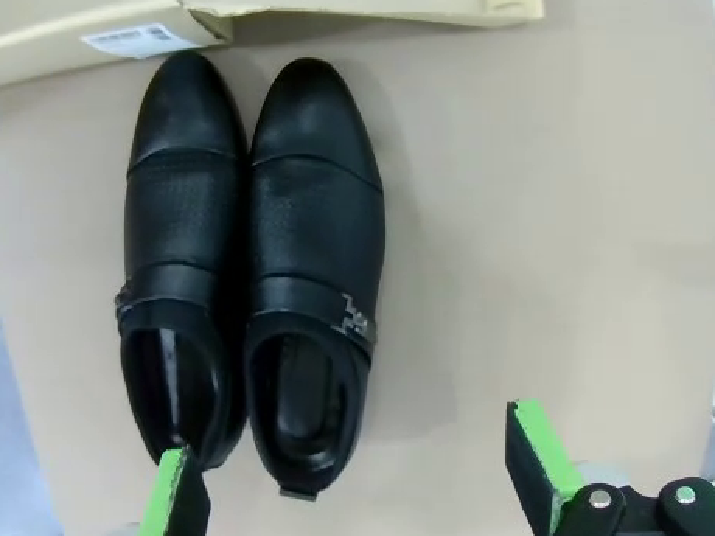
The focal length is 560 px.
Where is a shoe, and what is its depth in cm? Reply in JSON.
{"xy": [316, 210], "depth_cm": 33.6}
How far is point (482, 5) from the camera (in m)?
0.344
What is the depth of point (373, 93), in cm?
36.4
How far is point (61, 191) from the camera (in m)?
0.394
